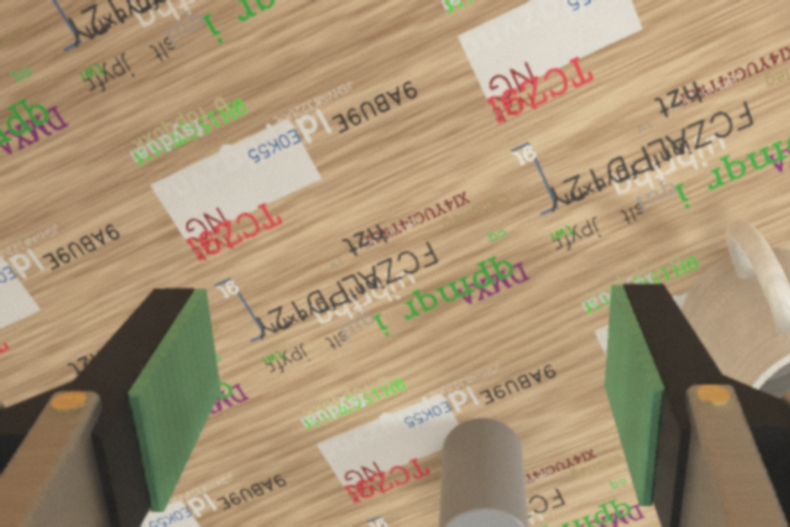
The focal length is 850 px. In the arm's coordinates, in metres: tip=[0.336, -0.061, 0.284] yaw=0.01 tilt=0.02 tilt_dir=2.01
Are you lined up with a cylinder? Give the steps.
Cylinder: pixel (483, 476)
Going straight down, the gripper lands at: (444, 88)
Gap right in the image ≈ 0.017 m
Gap up in the image ≈ -0.176 m
Image right, in the arm's axes = (cos(yaw), sin(yaw)) = (cos(0.01), sin(0.01)) = (1.000, 0.010)
Image up, in the arm's axes = (-sin(yaw), cos(yaw)) = (-0.010, 1.000)
Move = gap right × image right + gap up × image up = 0.017 × (1.000, 0.010) + (-0.176) × (-0.010, 1.000) = (0.019, -0.176) m
Goal = tip + move = (0.336, -0.061) + (0.019, -0.176) = (0.355, -0.237) m
Length of the move = √(0.019² + (-0.176)²) = 0.177 m
Lined up (within 0.02 m)? 0.177 ≥ 0.02, so no
